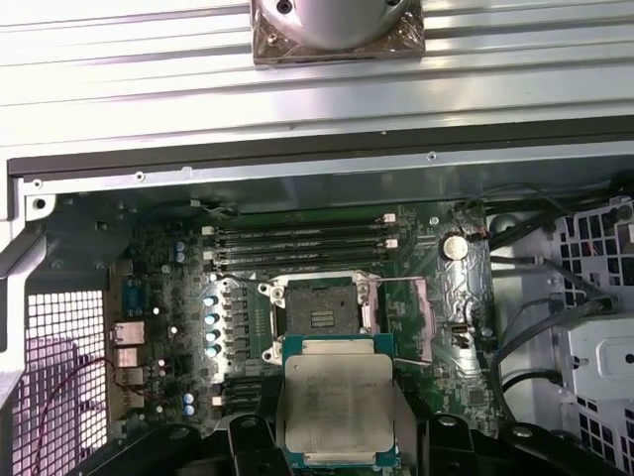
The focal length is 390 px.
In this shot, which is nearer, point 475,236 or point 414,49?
point 475,236

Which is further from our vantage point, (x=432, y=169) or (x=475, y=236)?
(x=475, y=236)

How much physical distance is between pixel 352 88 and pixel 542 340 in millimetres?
279

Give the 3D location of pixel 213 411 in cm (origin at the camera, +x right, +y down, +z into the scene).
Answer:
(-8.2, 13.6, 31.7)

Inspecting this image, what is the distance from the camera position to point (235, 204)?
32.7 centimetres

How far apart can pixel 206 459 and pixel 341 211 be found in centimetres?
24.8

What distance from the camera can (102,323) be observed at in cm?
29.2

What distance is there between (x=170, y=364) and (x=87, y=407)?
2.69 inches

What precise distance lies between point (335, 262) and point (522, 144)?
177 millimetres

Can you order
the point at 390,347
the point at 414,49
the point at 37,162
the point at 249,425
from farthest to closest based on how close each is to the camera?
the point at 414,49
the point at 37,162
the point at 390,347
the point at 249,425

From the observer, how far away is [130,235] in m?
0.289

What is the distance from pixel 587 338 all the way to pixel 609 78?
0.252 m

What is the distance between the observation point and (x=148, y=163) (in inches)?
7.32

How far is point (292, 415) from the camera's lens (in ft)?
0.508

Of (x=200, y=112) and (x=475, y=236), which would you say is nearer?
(x=475, y=236)

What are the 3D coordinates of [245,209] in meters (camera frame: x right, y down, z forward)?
(-0.058, -0.028, 0.332)

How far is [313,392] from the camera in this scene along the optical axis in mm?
155

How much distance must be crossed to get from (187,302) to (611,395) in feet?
1.001

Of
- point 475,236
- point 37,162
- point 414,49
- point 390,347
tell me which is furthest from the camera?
point 414,49

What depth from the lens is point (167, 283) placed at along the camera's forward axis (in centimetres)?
33.1

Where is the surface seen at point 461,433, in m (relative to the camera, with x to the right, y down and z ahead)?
(0.040, 0.052, 0.106)

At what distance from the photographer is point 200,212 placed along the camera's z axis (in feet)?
1.051

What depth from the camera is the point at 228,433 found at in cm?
10.8
